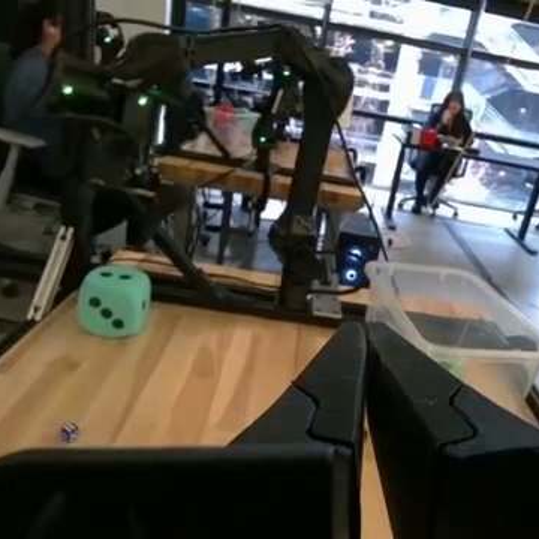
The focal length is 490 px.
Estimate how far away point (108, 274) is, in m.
0.692
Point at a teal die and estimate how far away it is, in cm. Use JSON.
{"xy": [114, 289], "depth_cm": 66.8}
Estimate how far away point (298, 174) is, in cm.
76.4
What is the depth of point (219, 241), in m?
3.103
